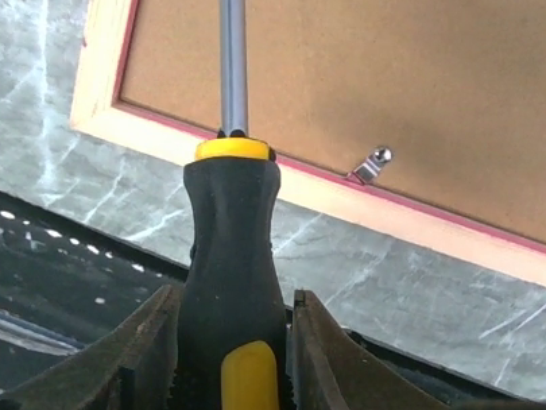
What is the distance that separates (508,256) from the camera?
235 millimetres

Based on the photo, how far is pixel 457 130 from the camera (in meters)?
0.220

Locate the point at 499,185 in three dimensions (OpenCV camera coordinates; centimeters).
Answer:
(8.8, -0.7, 22.9)

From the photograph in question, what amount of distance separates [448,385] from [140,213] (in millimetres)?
174

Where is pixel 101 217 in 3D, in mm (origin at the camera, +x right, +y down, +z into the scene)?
(-78, 6, 264)

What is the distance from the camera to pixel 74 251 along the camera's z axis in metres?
0.273

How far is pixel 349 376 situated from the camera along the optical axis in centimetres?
8.7

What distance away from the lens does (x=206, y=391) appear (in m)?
0.109

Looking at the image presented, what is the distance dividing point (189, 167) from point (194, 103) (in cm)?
9.5

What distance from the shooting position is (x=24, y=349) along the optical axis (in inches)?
11.78

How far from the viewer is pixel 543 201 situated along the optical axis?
0.758 ft

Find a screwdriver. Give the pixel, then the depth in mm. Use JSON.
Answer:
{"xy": [231, 255], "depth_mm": 123}

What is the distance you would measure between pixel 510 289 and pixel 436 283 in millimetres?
33

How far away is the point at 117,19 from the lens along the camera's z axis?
203mm

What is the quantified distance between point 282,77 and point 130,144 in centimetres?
6.4

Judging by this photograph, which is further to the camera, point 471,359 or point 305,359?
point 471,359

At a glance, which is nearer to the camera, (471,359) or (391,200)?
(391,200)

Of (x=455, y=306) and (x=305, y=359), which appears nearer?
(x=305, y=359)
